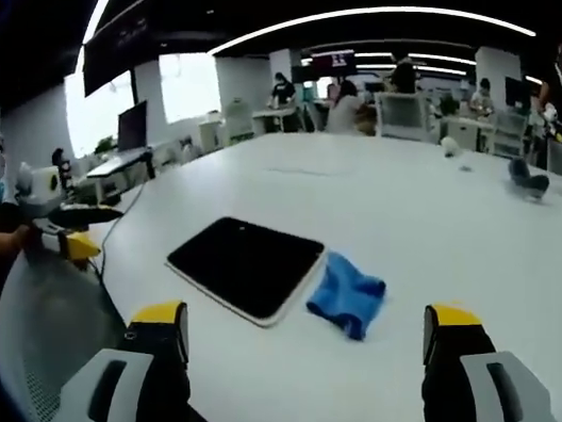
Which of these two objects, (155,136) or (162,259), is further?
(155,136)

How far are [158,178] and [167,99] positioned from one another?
4.796 metres

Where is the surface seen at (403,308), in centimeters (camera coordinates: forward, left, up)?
(21.3, -13.9, -11.4)

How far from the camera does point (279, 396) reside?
5.93 inches

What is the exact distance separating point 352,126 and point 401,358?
2508 mm

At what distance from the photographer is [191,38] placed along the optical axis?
140.99 inches

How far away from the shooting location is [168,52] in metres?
3.985

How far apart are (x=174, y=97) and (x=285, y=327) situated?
5682 millimetres

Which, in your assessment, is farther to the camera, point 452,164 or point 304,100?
point 304,100

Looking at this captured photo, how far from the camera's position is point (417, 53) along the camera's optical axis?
3.713 m

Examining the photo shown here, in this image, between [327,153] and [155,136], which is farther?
[155,136]

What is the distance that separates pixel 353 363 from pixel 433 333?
0.458 feet

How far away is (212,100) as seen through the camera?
16.939ft

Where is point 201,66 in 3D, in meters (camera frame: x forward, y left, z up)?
(4.695, 2.122, 3.699)

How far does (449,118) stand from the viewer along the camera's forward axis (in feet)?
6.680

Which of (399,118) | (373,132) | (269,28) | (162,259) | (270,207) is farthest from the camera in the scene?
(269,28)

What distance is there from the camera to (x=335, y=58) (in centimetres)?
244.6

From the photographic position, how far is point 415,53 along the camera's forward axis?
3748mm

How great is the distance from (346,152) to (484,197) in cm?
52.4

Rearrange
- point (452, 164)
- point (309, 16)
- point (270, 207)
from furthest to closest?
point (309, 16), point (452, 164), point (270, 207)

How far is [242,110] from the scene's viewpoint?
3.739m

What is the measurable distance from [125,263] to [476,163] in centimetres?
109.9

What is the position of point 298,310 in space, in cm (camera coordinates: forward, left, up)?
(24.0, -1.9, -11.4)
